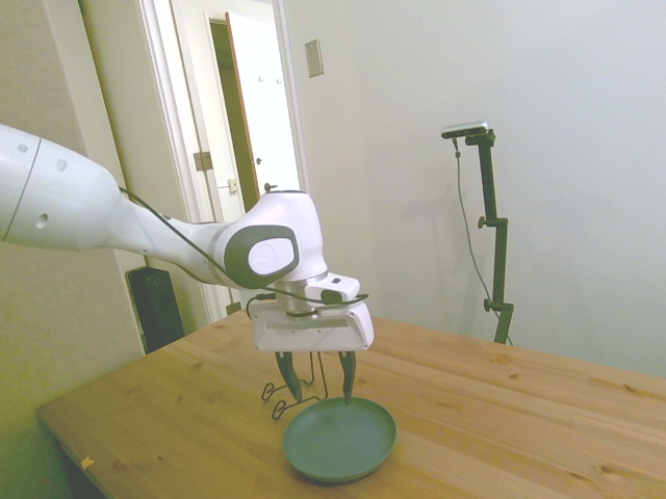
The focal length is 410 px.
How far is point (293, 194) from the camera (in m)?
0.58
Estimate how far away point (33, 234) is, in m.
0.38
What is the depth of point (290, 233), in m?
0.56
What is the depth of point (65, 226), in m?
0.39
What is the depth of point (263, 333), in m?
0.66
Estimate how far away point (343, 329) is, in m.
0.62
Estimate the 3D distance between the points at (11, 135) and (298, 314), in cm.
40.1
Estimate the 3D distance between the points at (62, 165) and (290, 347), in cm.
40.6
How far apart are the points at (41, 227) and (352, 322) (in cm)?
40.0
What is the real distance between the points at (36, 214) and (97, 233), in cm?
5.9
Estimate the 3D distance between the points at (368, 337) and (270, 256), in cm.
19.7
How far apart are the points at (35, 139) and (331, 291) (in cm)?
38.5
